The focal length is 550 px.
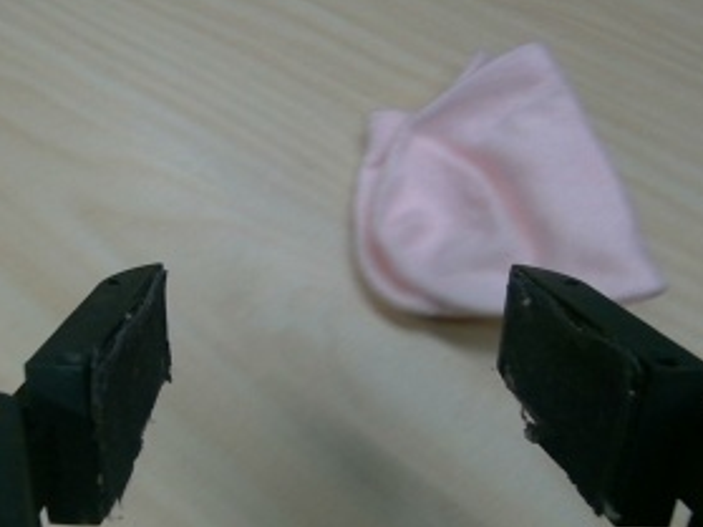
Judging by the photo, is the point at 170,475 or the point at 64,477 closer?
the point at 64,477

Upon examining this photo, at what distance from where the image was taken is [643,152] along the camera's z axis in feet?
0.70

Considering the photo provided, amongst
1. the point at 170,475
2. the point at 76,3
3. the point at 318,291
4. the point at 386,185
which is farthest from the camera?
the point at 76,3

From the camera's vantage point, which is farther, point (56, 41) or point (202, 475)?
point (56, 41)

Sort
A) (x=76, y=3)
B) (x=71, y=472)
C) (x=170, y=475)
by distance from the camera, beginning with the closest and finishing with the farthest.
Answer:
(x=71, y=472) < (x=170, y=475) < (x=76, y=3)

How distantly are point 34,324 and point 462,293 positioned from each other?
134mm

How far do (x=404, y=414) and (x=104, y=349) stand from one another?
108mm

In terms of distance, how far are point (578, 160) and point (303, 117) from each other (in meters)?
0.10

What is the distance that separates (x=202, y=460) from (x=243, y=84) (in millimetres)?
137

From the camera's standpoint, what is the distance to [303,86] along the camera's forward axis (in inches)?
8.26

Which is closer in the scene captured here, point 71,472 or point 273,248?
point 71,472

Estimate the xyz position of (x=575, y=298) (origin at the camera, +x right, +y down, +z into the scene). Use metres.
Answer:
(0.034, 0.005, 0.089)

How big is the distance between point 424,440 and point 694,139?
0.15m

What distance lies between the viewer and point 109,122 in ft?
0.64

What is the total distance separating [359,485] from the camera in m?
0.15

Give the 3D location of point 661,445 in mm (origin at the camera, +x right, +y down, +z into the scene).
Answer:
(38, 23, 73)

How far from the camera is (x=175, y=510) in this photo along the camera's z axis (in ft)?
0.46

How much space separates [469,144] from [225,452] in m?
0.14

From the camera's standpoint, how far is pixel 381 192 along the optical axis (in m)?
0.19

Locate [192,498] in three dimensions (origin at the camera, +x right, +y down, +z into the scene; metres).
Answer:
(-0.043, 0.063, 0.142)

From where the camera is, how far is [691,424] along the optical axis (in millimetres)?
73

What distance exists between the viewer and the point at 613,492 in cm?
7.5

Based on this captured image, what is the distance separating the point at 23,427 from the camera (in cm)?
6.1
